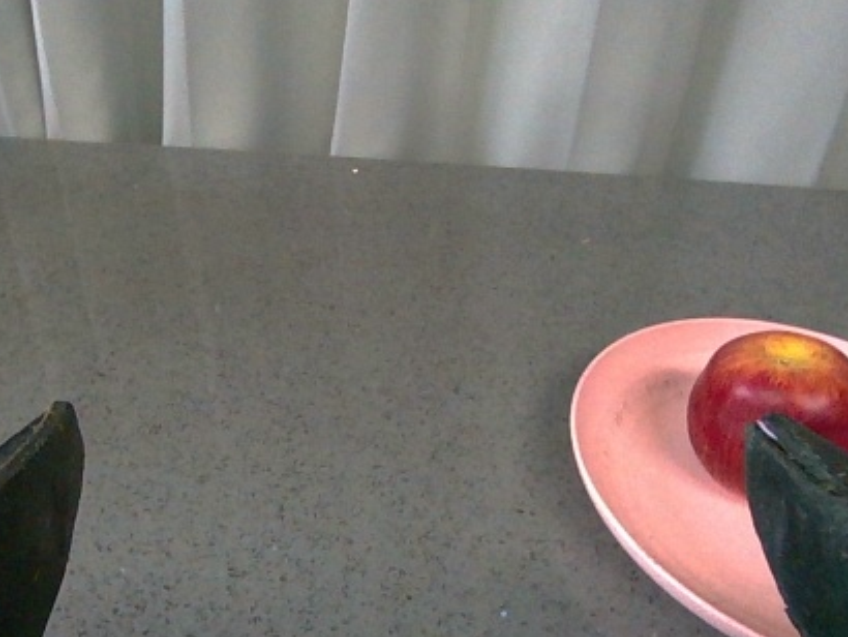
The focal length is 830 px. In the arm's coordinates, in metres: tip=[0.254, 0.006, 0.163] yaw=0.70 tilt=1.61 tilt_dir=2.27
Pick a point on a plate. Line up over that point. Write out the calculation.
Plate: pixel (687, 530)
Where the gripper would land: below the image
Offset right in the image ≈ 0.164 m
Offset up in the image ≈ 0.199 m
Image right, in the arm's axes = (cos(yaw), sin(yaw)) = (cos(0.70), sin(0.70)) = (0.765, 0.644)
Image up, in the arm's axes = (-sin(yaw), cos(yaw)) = (-0.644, 0.765)
Move = offset right * image right + offset up * image up = 0.164 * (0.765, 0.644) + 0.199 * (-0.644, 0.765) = (-0.003, 0.258) m
New position = tip + move = (0.254, 0.006) + (-0.003, 0.258) = (0.251, 0.264) m
Length of the move = sqrt((-0.003)^2 + 0.258^2) = 0.258 m
Lined up before moving (within 0.02 m)? 0.258 >= 0.02, so no
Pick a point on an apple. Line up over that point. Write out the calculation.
Apple: pixel (793, 375)
Where the gripper would land: below the image
Offset right in the image ≈ 0.204 m
Offset up in the image ≈ 0.223 m
Image right, in the arm's axes = (cos(yaw), sin(yaw)) = (cos(0.70), sin(0.70)) = (0.765, 0.644)
Image up, in the arm's axes = (-sin(yaw), cos(yaw)) = (-0.644, 0.765)
Move = offset right * image right + offset up * image up = 0.204 * (0.765, 0.644) + 0.223 * (-0.644, 0.765) = (0.012, 0.302) m
New position = tip + move = (0.254, 0.006) + (0.012, 0.302) = (0.266, 0.308) m
Length of the move = sqrt(0.012^2 + 0.302^2) = 0.302 m
Lined up before moving (within 0.02 m)? 0.302 >= 0.02, so no
